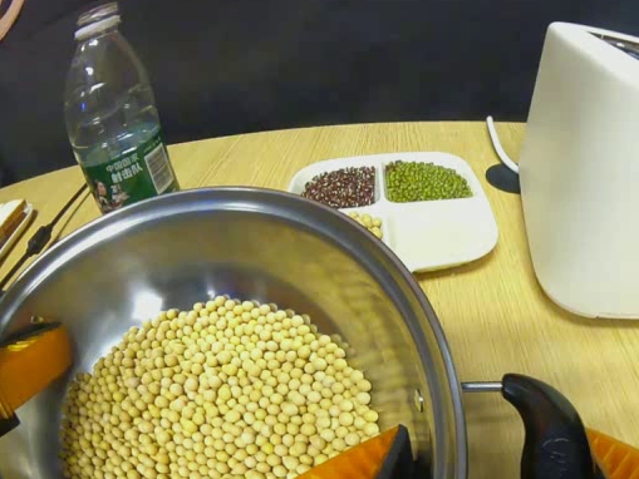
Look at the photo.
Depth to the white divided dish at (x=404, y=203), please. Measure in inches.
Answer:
~11.4 inches
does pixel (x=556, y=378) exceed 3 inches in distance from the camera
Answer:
yep
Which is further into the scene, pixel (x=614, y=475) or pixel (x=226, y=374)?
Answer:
pixel (x=226, y=374)
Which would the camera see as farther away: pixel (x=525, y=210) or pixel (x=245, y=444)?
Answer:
pixel (x=525, y=210)
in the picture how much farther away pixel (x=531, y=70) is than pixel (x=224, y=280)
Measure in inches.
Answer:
~7.8 inches
